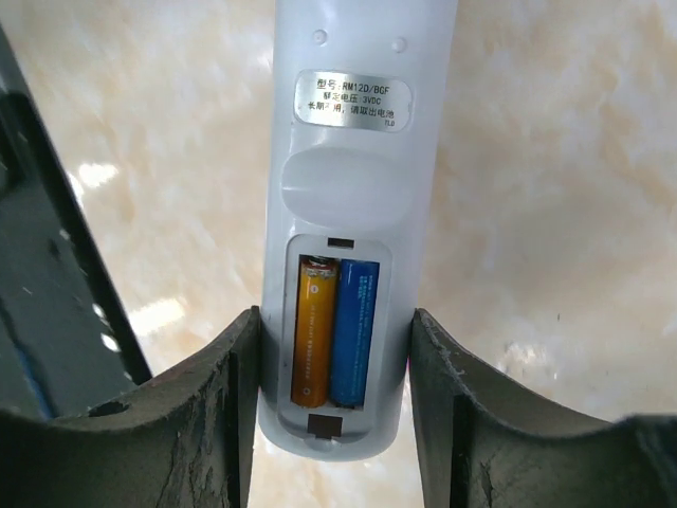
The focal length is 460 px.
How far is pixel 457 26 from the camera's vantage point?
0.18 meters

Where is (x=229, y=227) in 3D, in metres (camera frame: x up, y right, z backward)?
(0.013, -0.053, -0.223)

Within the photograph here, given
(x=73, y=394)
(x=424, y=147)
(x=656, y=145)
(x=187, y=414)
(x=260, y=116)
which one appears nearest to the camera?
(x=187, y=414)

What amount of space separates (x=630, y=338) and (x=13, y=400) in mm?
321

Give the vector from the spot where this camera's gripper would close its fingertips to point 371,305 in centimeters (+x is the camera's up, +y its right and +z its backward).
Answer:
(0.8, 0.9, 2.5)

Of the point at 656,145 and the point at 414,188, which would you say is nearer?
the point at 414,188

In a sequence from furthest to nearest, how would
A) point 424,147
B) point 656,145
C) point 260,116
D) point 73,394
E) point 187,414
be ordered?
point 73,394
point 260,116
point 656,145
point 424,147
point 187,414

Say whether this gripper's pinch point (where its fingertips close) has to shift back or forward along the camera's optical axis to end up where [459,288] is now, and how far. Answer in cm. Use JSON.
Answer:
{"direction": "forward", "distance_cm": 4.9}

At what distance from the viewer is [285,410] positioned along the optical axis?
0.13 metres

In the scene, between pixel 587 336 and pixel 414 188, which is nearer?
pixel 414 188

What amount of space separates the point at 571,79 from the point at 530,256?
7.1cm

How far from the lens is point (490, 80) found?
18.4 cm

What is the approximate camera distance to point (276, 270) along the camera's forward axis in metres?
0.13

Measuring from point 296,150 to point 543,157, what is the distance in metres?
0.12

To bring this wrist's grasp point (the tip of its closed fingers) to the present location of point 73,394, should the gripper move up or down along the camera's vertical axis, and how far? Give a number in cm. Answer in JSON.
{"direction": "down", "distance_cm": 5.7}

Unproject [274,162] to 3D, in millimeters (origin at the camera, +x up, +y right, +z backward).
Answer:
(24, -17, -121)

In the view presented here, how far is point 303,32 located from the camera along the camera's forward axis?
113 millimetres

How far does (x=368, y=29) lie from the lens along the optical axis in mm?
110

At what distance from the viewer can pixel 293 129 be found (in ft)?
0.38

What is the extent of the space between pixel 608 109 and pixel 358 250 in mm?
126

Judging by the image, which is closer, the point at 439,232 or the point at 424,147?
the point at 424,147

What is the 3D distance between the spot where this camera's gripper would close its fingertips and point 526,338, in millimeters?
93

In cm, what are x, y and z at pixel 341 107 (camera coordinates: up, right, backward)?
(3.6, 0.1, -11.2)

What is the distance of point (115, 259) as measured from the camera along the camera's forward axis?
0.24 meters

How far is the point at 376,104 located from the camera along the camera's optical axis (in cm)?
11.2

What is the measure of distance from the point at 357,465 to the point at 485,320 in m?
0.10

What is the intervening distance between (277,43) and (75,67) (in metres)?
0.17
